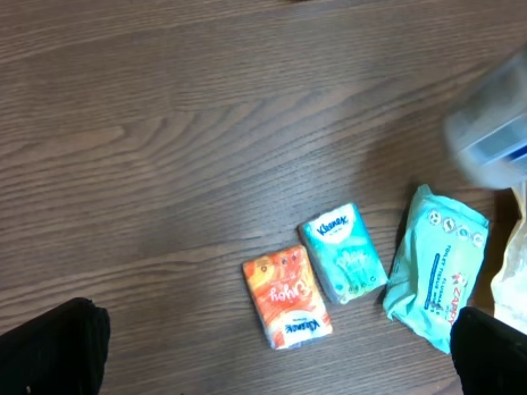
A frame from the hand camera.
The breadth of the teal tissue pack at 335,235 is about 5.0 centimetres.
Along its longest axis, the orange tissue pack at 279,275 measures 7.4 centimetres.
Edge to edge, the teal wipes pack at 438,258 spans 7.0 centimetres.
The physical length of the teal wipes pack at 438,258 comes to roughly 11.8 centimetres.
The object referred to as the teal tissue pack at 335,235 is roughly 7.2 centimetres long.
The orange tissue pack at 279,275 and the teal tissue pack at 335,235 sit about 5.6 centimetres from each other.
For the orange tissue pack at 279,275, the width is 5.0 centimetres.
